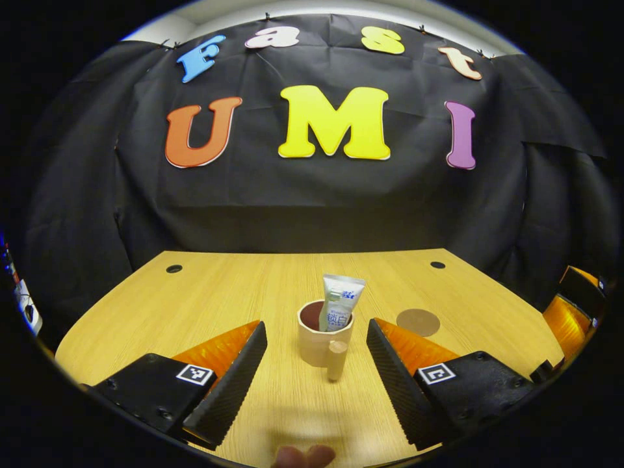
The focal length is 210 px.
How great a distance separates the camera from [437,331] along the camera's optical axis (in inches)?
10.91

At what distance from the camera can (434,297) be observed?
37.8cm

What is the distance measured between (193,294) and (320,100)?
68.4 cm

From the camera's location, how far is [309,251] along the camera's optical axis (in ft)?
2.092

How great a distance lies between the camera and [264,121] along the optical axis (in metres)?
0.532

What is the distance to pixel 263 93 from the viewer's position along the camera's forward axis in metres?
0.506

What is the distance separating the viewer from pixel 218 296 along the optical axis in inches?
15.30

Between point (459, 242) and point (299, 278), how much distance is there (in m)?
0.603

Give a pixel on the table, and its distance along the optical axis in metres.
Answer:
(231, 292), 0.408 metres

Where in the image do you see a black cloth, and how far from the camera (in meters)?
(322, 195), 0.585 meters

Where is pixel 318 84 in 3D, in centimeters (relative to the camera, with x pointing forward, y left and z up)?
(49.6, -1.3, 54.1)

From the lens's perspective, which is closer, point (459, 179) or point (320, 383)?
point (320, 383)

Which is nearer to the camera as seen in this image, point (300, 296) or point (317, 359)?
point (317, 359)

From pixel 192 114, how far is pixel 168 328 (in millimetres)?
717

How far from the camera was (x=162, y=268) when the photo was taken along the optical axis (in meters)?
0.479

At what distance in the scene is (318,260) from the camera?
574 mm

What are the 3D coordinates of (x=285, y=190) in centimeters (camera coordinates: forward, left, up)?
(58.2, 7.6, 14.1)

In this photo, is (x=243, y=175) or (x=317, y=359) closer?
(x=317, y=359)

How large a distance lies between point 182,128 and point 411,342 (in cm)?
82.0
